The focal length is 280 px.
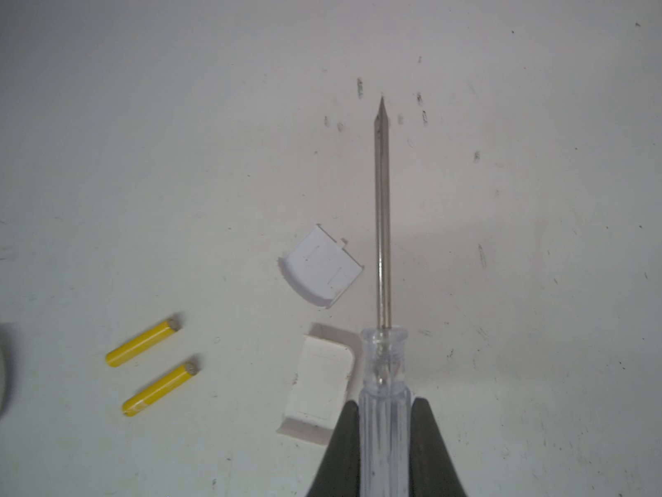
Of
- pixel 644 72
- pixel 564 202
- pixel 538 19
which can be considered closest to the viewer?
pixel 564 202

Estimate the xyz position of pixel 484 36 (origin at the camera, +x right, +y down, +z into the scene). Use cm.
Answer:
(14.2, -18.3, 24.3)

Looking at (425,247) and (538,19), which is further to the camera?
(538,19)

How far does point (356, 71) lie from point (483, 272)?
20.0cm

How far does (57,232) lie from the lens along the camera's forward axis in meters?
0.255

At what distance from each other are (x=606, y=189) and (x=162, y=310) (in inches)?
13.07

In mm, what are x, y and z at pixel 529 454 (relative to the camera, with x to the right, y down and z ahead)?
(114, 112, 138)

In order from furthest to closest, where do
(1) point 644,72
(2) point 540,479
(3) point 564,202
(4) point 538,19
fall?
(4) point 538,19 → (1) point 644,72 → (3) point 564,202 → (2) point 540,479

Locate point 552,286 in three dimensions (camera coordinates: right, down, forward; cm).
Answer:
(14.9, 2.4, 16.3)

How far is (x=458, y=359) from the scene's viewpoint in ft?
0.532

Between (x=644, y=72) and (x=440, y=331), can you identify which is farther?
(x=644, y=72)

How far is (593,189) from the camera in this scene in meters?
0.178

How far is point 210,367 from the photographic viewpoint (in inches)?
7.65

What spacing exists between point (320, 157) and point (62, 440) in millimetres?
244

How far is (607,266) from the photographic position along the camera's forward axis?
0.159 meters

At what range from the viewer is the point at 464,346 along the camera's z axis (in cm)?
16.4

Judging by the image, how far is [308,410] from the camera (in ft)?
0.563

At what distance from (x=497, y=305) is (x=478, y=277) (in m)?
0.021

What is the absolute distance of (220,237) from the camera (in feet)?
0.738

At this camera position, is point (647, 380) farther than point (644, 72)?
No

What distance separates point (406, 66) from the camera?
0.810 ft

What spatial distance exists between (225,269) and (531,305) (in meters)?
0.214

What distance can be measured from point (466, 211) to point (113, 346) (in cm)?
26.3
